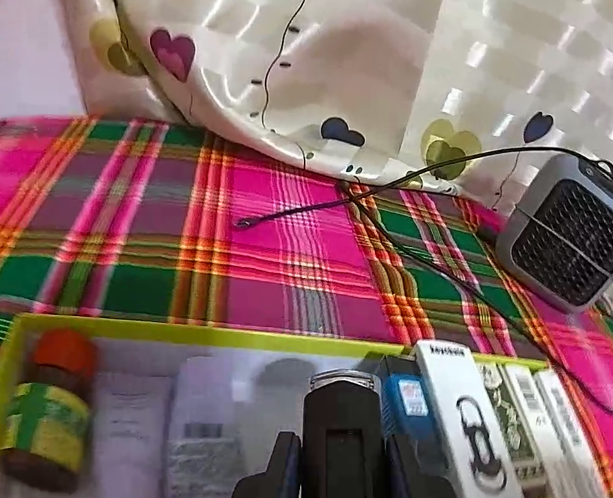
Depth-wise, point <299, 8> exceeds point <432, 482> by sixteen centimetres.
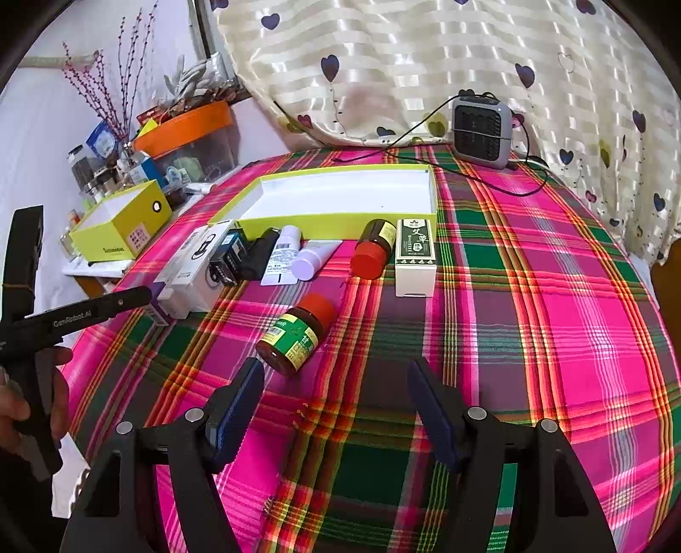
Depth-wise, point <283, 170> exceeds point <455, 263> by thirty centimetres.
